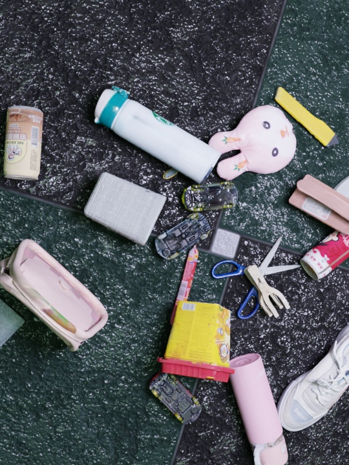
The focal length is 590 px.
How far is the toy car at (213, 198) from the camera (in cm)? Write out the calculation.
Edge pixels: (181, 200), (238, 193)
Real span parallel to the image plane: about 10.1 cm
Span in the image = sqrt((238 - 181)^2 + (200 - 193)^2) = 57 px
Depth = focal length * real span / span in the image = 590 * 10.1 / 57 = 104.5 cm
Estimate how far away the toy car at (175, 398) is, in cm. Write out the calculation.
Edge pixels: (154, 376), (197, 418)
Real span parallel to the image plane: about 10.7 cm
Span in the image = sqrt((197 - 154)^2 + (418 - 376)^2) = 60 px
Depth = focal length * real span / span in the image = 590 * 10.7 / 60 = 105.2 cm
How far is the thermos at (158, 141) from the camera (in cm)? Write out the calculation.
Edge pixels: (98, 99), (213, 167)
Real span parallel to the image plane: about 22.8 cm
Span in the image = sqrt((213 - 98)^2 + (167 - 99)^2) = 134 px
Depth = focal length * real span / span in the image = 590 * 22.8 / 134 = 100.4 cm
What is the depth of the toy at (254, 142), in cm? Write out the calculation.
Edge pixels: (210, 146), (290, 122)
Real span parallel to the image plane: about 15.0 cm
Span in the image = sqrt((290 - 210)^2 + (146 - 122)^2) = 84 px
Depth = focal length * real span / span in the image = 590 * 15.0 / 84 = 105.4 cm
